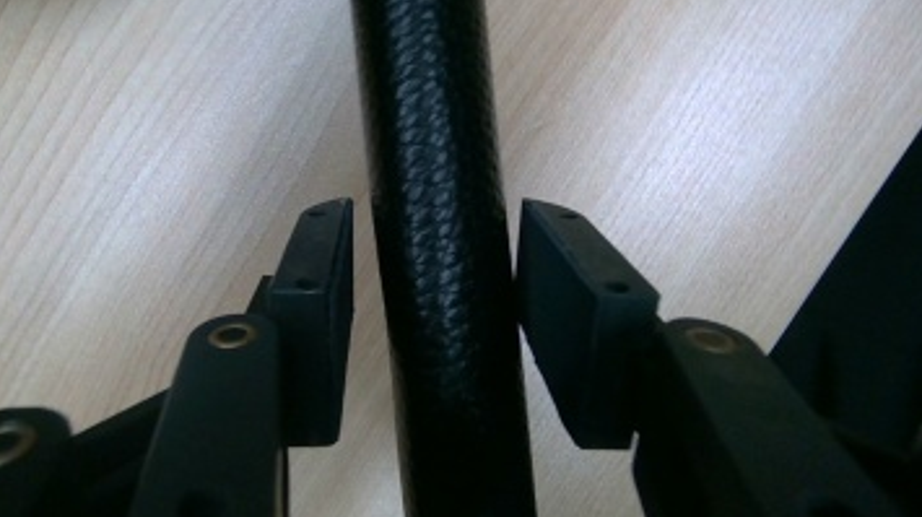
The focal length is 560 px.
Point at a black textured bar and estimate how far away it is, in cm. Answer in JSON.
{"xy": [440, 224], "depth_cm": 9.0}
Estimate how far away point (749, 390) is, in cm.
6.0
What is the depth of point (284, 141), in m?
0.178
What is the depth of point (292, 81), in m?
0.178
